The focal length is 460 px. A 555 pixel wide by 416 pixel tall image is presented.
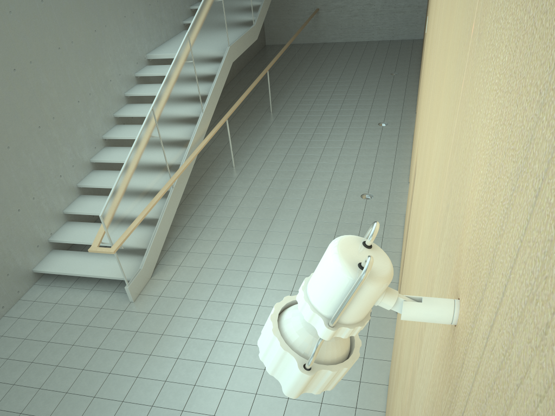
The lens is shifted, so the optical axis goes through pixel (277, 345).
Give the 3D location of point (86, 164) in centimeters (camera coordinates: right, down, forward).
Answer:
(-286, -271, 689)

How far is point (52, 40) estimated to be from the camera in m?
5.98

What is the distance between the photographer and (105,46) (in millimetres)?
7017

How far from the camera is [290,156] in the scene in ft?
27.3

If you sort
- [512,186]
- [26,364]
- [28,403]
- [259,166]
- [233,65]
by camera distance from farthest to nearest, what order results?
[233,65], [259,166], [26,364], [28,403], [512,186]

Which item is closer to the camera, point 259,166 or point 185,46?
point 185,46

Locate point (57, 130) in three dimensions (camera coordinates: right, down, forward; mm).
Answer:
(-2983, -2919, 6250)

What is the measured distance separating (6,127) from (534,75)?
6630 millimetres

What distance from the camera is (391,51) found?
41.4ft

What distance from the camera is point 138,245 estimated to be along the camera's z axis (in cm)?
568

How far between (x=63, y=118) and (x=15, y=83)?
2.73 ft

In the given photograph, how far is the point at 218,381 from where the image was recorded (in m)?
4.65

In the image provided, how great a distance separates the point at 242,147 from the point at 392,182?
10.4 feet

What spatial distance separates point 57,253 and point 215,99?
11.5 feet

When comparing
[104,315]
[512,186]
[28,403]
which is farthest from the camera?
[104,315]

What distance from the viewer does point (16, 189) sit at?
569cm

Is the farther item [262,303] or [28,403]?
[262,303]

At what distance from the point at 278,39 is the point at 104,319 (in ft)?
41.6

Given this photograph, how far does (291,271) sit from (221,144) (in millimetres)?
4514

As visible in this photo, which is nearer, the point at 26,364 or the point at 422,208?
the point at 422,208

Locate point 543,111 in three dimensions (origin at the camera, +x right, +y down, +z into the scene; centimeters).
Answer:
(14, -12, 24)

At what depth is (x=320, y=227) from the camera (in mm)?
6544

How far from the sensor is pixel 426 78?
3047mm
